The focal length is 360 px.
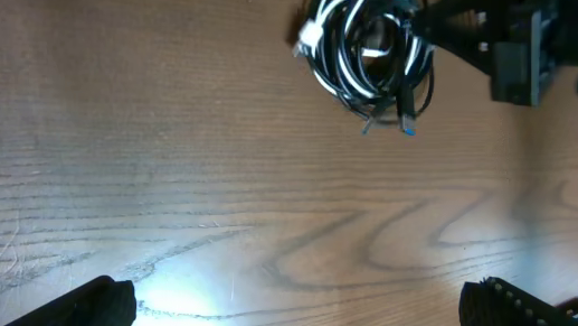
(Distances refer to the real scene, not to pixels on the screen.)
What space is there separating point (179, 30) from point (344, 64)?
0.124 m

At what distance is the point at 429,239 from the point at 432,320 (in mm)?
103

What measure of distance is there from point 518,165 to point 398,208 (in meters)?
0.193

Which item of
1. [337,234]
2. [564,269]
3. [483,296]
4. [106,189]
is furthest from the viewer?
[564,269]

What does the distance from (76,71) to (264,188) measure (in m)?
0.149

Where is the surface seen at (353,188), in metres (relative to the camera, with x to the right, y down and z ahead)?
(0.059, 0.023, 0.329)

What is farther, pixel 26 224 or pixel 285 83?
pixel 285 83

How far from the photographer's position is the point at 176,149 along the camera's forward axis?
0.256 m

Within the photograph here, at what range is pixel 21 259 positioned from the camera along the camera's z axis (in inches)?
8.86

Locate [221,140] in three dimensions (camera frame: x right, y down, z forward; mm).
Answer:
(-49, -16, 269)

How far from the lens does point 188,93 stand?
0.831 feet

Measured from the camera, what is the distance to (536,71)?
0.679 ft

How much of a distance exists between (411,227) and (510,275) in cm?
20.6

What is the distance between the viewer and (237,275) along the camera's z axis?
0.954 ft

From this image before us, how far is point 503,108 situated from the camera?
40.6cm

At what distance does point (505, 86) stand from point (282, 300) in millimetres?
237

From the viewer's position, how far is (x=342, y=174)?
0.321 metres

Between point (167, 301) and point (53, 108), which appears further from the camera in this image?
point (167, 301)

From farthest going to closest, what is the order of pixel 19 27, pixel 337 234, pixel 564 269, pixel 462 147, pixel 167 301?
pixel 564 269
pixel 462 147
pixel 337 234
pixel 167 301
pixel 19 27

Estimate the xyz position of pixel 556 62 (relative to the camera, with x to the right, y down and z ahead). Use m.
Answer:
(0.161, -0.061, 0.213)

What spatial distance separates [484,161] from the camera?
405 millimetres

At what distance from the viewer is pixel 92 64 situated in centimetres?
22.6

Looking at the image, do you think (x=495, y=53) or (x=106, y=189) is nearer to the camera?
(x=495, y=53)
